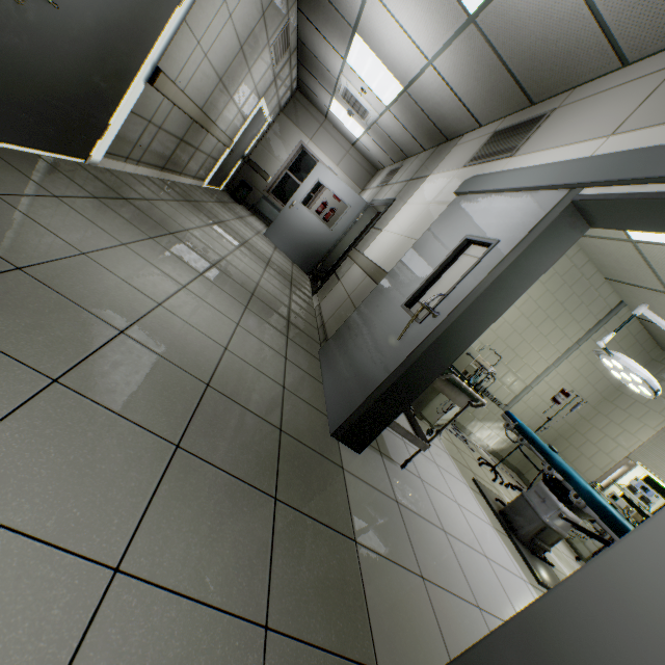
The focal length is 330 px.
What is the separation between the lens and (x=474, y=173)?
348 centimetres

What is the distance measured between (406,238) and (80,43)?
3.21 meters

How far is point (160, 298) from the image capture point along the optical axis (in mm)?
2209

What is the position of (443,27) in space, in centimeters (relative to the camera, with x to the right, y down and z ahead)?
(111, -305, 333)

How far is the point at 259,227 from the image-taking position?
851 cm

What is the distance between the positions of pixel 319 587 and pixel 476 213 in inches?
105

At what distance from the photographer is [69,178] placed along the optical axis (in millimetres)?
2699

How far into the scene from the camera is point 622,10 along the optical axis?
6.93 feet

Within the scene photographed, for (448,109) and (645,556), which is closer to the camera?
(645,556)

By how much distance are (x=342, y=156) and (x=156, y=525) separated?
33.7ft

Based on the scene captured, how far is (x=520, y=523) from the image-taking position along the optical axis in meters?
3.37

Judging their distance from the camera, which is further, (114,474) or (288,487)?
(288,487)

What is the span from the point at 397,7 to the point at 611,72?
92.1 inches

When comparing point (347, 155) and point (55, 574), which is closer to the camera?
point (55, 574)

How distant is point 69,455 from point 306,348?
2.53 meters

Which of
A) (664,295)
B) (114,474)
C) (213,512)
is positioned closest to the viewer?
(114,474)

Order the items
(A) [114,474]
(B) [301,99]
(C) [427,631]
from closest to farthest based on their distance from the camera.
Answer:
(A) [114,474] < (C) [427,631] < (B) [301,99]

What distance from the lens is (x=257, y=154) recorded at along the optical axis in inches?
368

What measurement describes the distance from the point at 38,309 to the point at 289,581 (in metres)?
1.52

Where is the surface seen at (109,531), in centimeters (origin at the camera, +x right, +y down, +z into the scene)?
(-65, 58, 96)

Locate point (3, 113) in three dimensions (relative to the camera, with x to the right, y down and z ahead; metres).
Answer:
(-2.14, -1.42, 2.16)

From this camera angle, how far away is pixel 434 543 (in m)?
2.20

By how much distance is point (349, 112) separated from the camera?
721cm
